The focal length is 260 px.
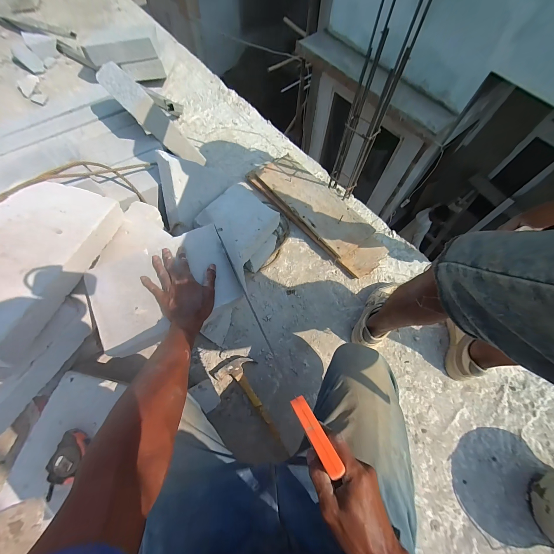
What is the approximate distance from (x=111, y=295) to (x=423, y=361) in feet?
2.84

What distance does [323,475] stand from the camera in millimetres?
329

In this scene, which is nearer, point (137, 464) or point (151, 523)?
point (137, 464)

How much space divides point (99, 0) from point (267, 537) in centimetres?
250.4

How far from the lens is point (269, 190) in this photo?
981mm

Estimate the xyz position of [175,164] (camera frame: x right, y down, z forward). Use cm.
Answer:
(-28.0, -31.2, 71.0)

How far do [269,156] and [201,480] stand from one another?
3.546 ft

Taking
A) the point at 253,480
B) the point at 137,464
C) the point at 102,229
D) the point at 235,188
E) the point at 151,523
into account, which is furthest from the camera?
the point at 235,188

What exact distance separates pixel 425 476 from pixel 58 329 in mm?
974

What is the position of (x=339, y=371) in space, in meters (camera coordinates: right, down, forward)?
(0.134, 0.201, 0.548)

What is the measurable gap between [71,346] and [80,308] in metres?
0.09

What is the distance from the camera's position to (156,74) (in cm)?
117.3

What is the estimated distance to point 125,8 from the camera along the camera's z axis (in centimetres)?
149.1

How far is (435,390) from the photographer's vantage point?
75.9cm

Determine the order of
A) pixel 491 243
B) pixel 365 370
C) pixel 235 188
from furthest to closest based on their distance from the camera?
1. pixel 235 188
2. pixel 365 370
3. pixel 491 243

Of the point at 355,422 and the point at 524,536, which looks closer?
the point at 355,422

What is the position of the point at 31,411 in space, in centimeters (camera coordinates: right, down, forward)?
(-67.6, 37.0, 70.7)

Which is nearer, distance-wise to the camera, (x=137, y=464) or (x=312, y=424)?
(x=137, y=464)

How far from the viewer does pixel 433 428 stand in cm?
72.0

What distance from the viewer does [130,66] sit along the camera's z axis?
112.2 centimetres

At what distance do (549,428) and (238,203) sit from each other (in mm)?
1119

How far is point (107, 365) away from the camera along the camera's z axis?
76.8 cm

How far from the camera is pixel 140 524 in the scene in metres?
0.22
